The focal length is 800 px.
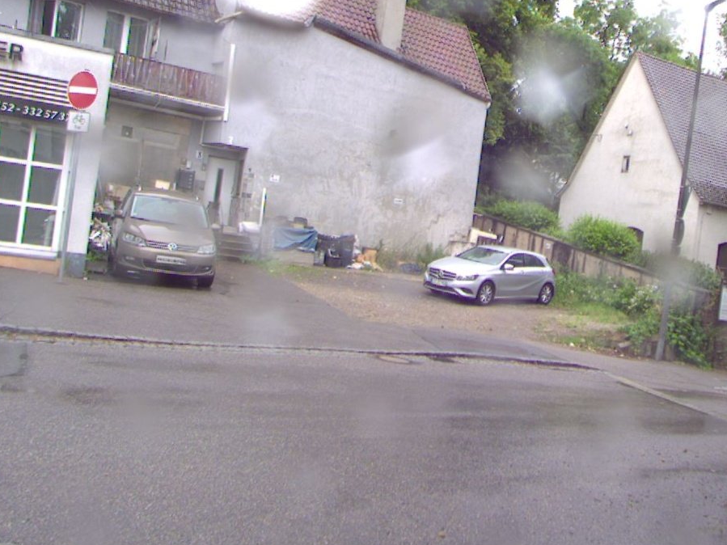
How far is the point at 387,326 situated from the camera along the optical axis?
600 inches

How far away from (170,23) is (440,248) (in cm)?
1117

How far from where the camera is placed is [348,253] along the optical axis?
1030 inches

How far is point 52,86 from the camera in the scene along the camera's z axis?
15.0 meters

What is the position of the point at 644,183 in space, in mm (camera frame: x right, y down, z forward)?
(11655, -3534, 31701)

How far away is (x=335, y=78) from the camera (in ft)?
86.1

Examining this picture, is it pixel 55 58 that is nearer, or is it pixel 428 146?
pixel 55 58

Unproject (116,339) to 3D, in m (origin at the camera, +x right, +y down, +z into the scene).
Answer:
(-2.73, 0.72, 9.51)

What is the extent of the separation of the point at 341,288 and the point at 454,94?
11.0 metres

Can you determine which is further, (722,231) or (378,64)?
(722,231)

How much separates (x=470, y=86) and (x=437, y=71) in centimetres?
139

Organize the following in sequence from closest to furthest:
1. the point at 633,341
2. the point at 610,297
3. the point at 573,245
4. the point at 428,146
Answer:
1. the point at 633,341
2. the point at 610,297
3. the point at 573,245
4. the point at 428,146

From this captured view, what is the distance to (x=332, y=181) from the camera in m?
26.6

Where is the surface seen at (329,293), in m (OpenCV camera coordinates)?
(-0.70, 0.44, 18.18)

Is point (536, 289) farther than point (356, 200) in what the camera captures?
No

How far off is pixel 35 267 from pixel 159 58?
1281 centimetres

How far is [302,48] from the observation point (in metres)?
25.8

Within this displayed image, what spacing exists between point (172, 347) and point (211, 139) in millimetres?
16704

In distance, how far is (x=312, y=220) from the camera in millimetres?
26460

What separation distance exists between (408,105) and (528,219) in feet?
20.1

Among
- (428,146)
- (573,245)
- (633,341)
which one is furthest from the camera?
(428,146)

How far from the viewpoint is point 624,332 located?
18.2m

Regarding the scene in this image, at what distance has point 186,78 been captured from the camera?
24.5 m
